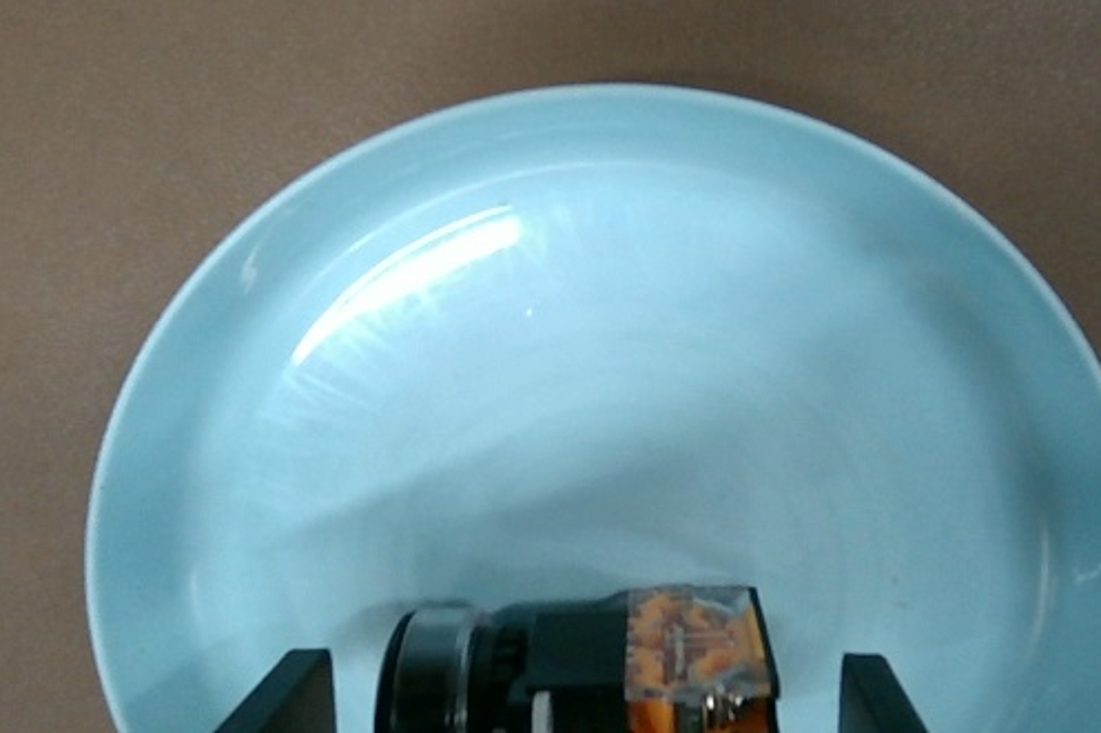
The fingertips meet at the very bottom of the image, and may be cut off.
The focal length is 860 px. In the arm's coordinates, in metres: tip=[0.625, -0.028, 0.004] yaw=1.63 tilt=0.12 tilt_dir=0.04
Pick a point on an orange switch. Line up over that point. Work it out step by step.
Orange switch: at (581, 718)
Going straight down, the gripper lands at: (586, 699)
Offset right in the picture ≈ 0.002 m
Offset up in the picture ≈ 0.013 m (measured parallel to the ground, though from here the point appears below the landing spot)
Picture right, in the arm's axes = (cos(yaw), sin(yaw)) = (cos(1.63), sin(1.63)) = (-0.059, 0.998)
Picture up, in the arm's axes = (-sin(yaw), cos(yaw)) = (-0.998, -0.059)
Move = offset right × picture right + offset up × picture up = 0.002 × (-0.059, 0.998) + 0.013 × (-0.998, -0.059) = (-0.013, 0.001) m
New position = tip + move = (0.625, -0.028) + (-0.013, 0.001) = (0.612, -0.027) m
Distance to move = √((-0.013)² + 0.001²) = 0.013 m
Lined up to begin with (within 0.02 m)? 0.013 < 0.02, so yes
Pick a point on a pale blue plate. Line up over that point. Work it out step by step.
Pale blue plate: at (590, 322)
Going straight down, the gripper lands at: (586, 699)
Offset right in the picture ≈ 0.003 m
Offset up in the picture ≈ 0.073 m
Picture right, in the arm's axes = (cos(yaw), sin(yaw)) = (cos(1.63), sin(1.63)) = (-0.059, 0.998)
Picture up, in the arm's axes = (-sin(yaw), cos(yaw)) = (-0.998, -0.059)
Move = offset right × picture right + offset up × picture up = 0.003 × (-0.059, 0.998) + 0.073 × (-0.998, -0.059) = (-0.073, -0.001) m
New position = tip + move = (0.625, -0.028) + (-0.073, -0.001) = (0.552, -0.029) m
Distance to move = √((-0.073)² + (-0.001)²) = 0.073 m
Lined up to begin with (within 0.02 m)? 0.073 ≥ 0.02, so no
